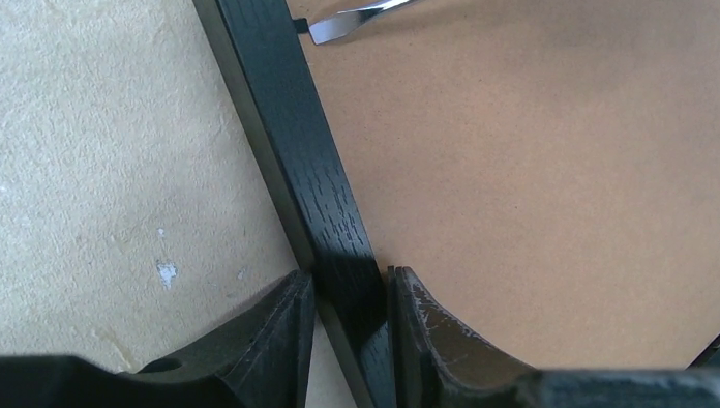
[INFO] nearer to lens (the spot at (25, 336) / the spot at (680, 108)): The spot at (25, 336).
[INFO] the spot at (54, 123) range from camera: 12.1 cm.
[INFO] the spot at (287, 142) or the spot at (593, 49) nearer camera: The spot at (287, 142).
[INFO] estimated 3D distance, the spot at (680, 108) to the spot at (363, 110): 19.0 cm.
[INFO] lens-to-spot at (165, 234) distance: 13.7 cm.
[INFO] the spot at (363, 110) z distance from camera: 13.9 cm.
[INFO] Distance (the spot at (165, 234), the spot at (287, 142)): 4.8 cm.
